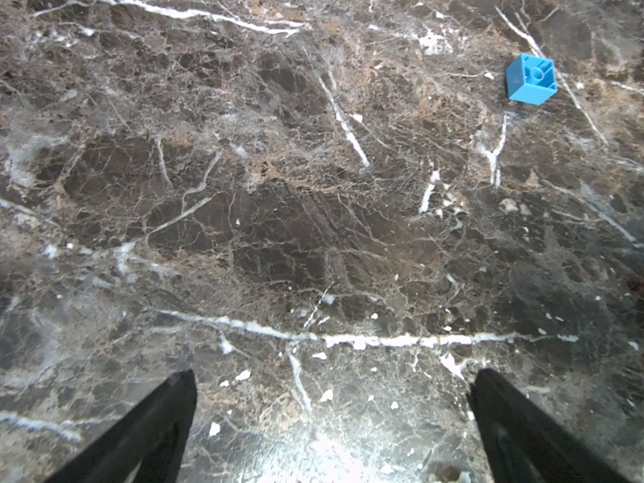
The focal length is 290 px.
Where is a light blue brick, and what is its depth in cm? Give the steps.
Location: (530, 72)
Edge pixels: (527, 102), (536, 57)
Apparent size = √((536 - 527)² + (102 - 57)²) = 46 px
True size ≈ 4.0 cm
Distance from the camera = focal length · true size / apparent size = 290 · 4.0 / 46 = 25.2 cm
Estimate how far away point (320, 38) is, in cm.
25.5
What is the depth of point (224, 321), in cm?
18.6
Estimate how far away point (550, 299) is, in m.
0.22
